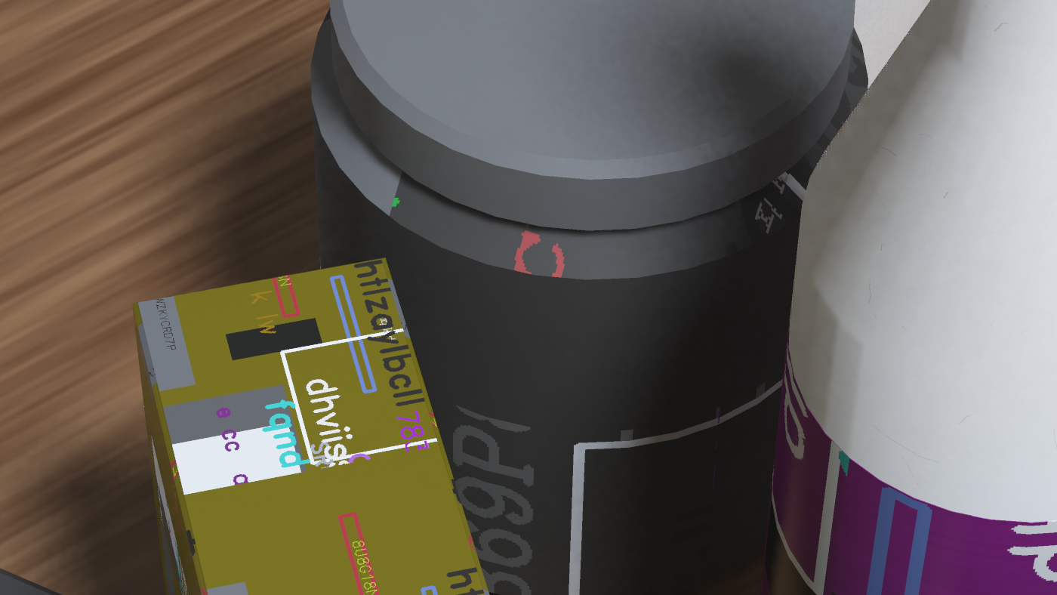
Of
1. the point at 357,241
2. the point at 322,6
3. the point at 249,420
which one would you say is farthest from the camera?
the point at 322,6

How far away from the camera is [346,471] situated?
474mm

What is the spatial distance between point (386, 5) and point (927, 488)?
12.6 centimetres

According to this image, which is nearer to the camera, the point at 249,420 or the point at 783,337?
the point at 249,420

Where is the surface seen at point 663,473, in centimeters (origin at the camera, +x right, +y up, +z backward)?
(2.2, -2.8, -54.0)

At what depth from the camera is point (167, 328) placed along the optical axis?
19.34 inches

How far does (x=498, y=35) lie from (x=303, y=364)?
6.1 cm

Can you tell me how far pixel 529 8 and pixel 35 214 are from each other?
152 mm

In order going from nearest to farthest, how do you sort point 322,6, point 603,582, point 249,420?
point 249,420 < point 603,582 < point 322,6

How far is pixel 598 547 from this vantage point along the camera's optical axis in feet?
1.810

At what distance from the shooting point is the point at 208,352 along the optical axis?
19.22 inches

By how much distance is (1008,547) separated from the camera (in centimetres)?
44.3

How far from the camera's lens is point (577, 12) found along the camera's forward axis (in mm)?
512

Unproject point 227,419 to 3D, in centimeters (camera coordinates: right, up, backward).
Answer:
(-4.3, -1.7, -48.0)

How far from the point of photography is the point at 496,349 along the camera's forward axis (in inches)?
20.40

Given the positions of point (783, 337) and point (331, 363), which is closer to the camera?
point (331, 363)

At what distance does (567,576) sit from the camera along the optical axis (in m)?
0.558

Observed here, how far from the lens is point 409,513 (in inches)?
18.46

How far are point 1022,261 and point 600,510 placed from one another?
0.481ft

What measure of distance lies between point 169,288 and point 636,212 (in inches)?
5.77

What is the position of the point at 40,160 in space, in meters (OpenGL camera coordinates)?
(-0.093, 0.026, -0.639)

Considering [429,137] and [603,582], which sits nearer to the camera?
[429,137]
